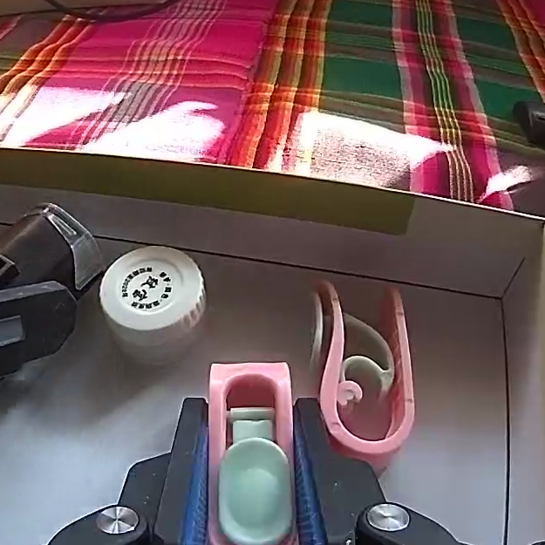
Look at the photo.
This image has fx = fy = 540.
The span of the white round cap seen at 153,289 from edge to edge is 0.025 metres.
